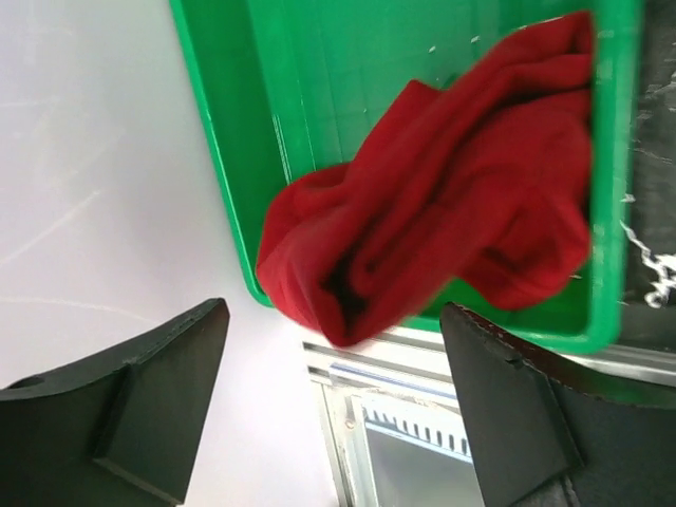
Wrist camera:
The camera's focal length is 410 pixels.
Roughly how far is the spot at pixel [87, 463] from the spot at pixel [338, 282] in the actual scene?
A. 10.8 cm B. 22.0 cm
A.
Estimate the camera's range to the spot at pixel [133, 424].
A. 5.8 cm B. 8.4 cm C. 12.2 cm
B.
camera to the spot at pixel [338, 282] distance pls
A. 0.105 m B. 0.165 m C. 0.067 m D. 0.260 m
B.
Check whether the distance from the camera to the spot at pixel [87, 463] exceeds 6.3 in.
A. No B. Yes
A.
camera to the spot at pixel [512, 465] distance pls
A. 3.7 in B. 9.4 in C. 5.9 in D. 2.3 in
A.
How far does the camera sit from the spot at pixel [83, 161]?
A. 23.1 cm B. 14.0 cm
A.
